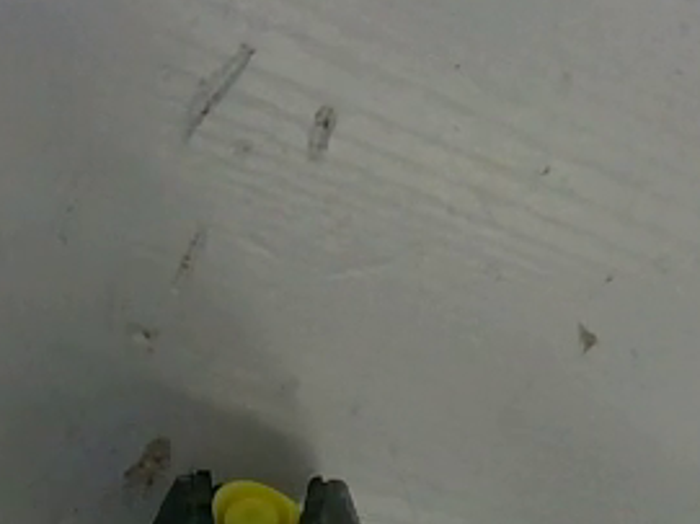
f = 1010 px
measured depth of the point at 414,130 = 5.7 inches
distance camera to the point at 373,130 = 5.6 inches
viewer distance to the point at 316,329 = 5.8 inches
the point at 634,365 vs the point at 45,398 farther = the point at 634,365
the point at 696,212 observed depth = 6.3 inches
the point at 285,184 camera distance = 5.6 inches
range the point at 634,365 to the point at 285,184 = 2.6 inches
